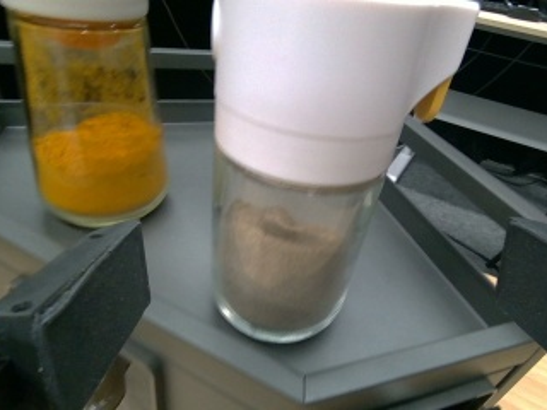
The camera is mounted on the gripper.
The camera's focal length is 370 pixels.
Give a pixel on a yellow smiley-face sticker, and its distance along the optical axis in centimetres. This photo doesn't show any yellow smiley-face sticker.
Is the gap between the camera and the spot at column 349, row 24 smaller than 22 cm? Yes.
The spot at column 361, row 330 and the spot at column 9, row 55: distance? In centimetres, please. Roughly 25.5 cm.
Give me the depth of the grey tray at column 404, row 364. In centimetres, please. Roughly 12.4 cm.
